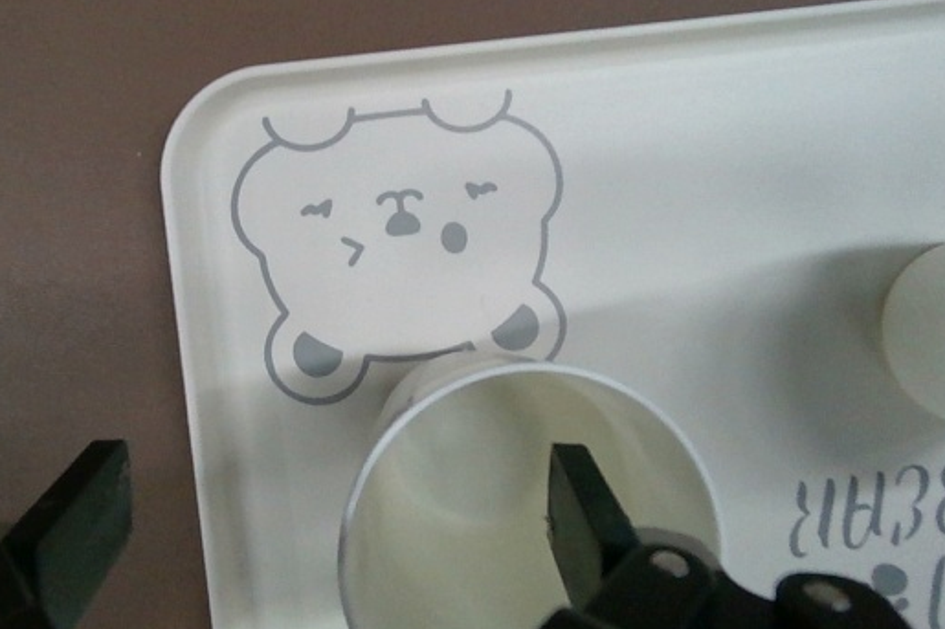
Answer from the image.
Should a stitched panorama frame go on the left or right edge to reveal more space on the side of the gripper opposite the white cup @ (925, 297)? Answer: left
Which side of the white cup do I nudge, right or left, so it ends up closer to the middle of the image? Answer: right
